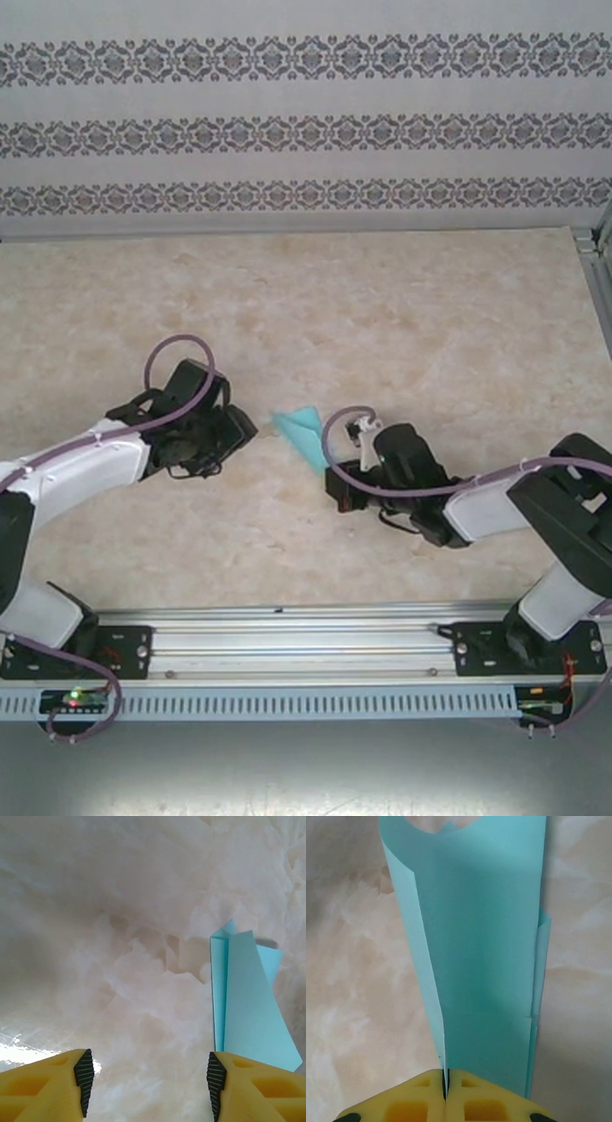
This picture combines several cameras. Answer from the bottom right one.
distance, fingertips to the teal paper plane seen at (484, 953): 0.05 m.
